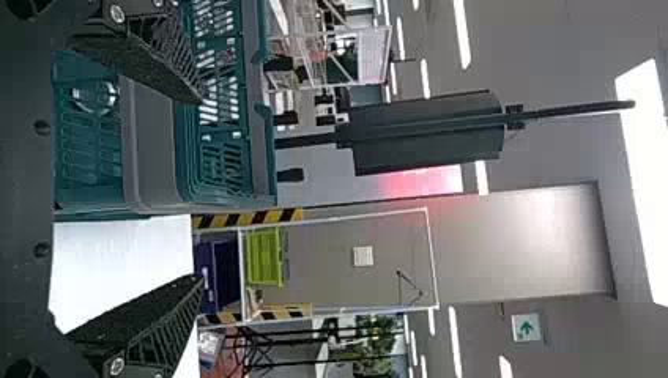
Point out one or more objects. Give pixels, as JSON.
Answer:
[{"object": "crate", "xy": [158, 148]}, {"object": "bottle", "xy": [96, 98]}]

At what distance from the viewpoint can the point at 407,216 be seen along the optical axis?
225.2cm

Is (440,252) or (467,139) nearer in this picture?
(467,139)

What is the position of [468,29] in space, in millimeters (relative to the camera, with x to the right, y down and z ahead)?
(1571, -1922, 4122)

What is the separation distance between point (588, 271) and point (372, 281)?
1.34 m

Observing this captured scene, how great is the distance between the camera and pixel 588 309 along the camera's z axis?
2299mm

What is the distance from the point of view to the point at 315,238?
228.4 cm

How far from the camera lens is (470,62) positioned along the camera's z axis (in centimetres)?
413.3

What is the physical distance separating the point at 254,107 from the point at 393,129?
102.6cm

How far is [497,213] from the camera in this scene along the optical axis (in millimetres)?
2189

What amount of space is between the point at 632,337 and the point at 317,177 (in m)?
2.11

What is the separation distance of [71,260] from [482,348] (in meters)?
4.37

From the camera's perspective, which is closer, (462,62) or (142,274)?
(142,274)

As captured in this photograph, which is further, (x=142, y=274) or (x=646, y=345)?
(x=646, y=345)

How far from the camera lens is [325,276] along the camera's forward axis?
7.348ft

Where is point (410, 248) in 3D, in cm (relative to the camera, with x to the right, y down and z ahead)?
(46.2, 39.3, 222.0)

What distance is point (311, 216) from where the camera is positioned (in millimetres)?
2320

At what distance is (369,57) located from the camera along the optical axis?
7.133 ft
